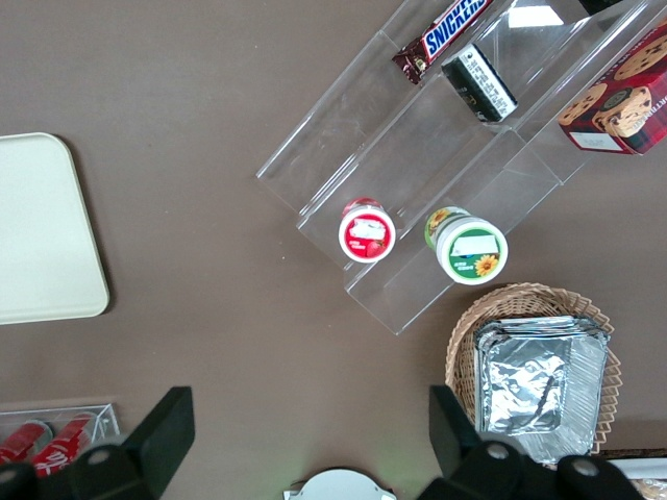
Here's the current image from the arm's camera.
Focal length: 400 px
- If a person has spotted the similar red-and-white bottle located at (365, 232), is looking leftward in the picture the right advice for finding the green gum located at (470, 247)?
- No
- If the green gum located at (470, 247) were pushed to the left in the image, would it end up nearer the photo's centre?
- Yes
